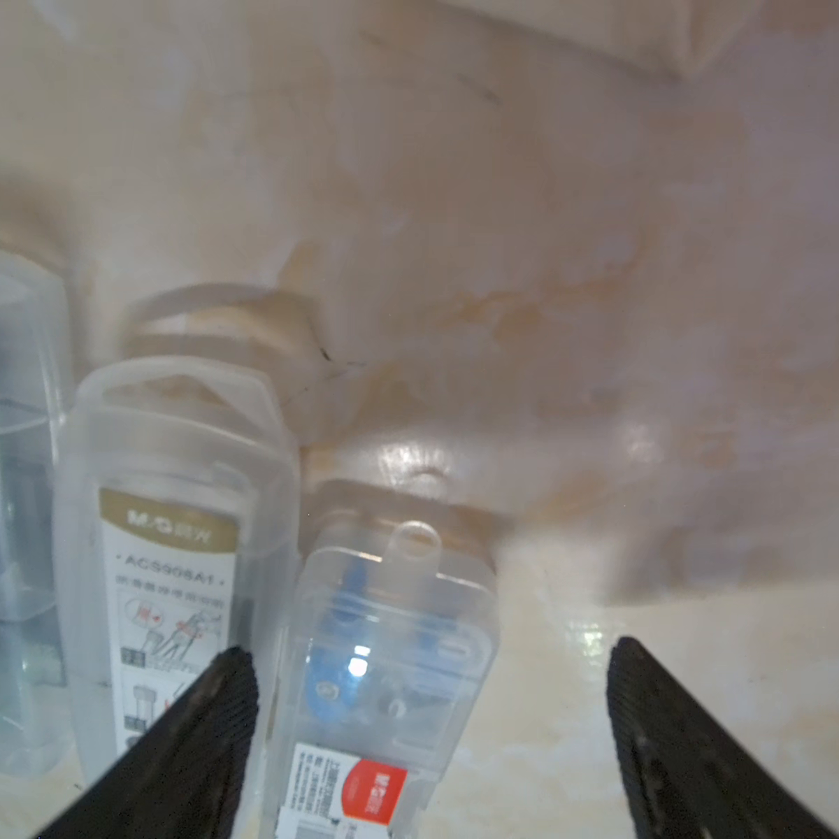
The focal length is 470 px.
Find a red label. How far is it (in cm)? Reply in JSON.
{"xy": [375, 782], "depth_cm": 10.9}
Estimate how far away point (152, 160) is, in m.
0.075
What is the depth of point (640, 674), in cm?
8.7
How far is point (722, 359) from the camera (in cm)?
7.9
